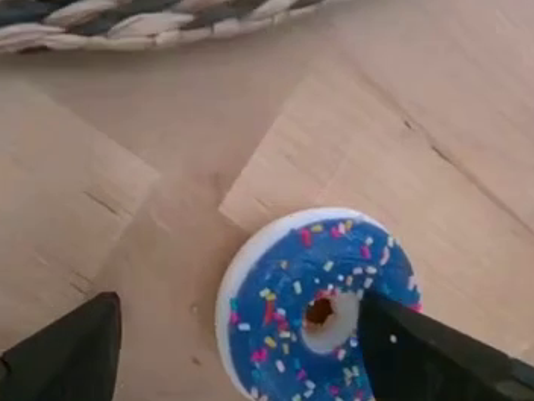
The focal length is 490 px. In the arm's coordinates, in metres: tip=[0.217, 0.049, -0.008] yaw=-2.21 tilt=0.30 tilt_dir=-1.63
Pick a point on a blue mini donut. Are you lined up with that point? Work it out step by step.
Blue mini donut: pixel (323, 254)
Spot straight below the gripper: (250, 313)
Gap right in the picture ~ 0.014 m
Gap up in the picture ~ 0.013 m
Picture right, in the arm's axes = (cos(yaw), sin(yaw)) = (cos(-2.21), sin(-2.21)) = (-0.597, -0.803)
Picture up, in the arm's axes = (-sin(yaw), cos(yaw)) = (0.803, -0.597)
Move = gap right * picture right + gap up * picture up = 0.014 * (-0.597, -0.803) + 0.013 * (0.803, -0.597) = (0.002, -0.019) m
Goal = tip + move = (0.217, 0.049) + (0.002, -0.019) = (0.219, 0.030) m
Length of the move = sqrt(0.002**2 + (-0.019)**2) = 0.019 m
Lined up (within 0.02 m)? 0.019 < 0.02, so yes
